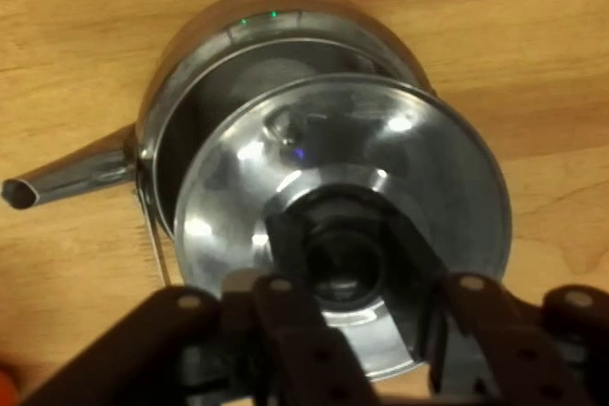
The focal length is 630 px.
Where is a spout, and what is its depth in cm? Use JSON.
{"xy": [93, 168], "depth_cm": 24.9}
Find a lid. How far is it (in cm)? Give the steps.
Position in the image: (352, 130)
Edge pixels: (181, 188), (498, 170)
Size in pixels = √((498 − 181)² + (188 − 170)²) = 318 px
True size ≈ 8.5 cm
Distance from the camera = focal length × true size / size in pixels = 630 × 8.5 / 318 = 16.8 cm
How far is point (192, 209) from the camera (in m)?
0.172
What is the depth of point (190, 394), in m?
0.117
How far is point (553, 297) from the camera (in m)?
0.125
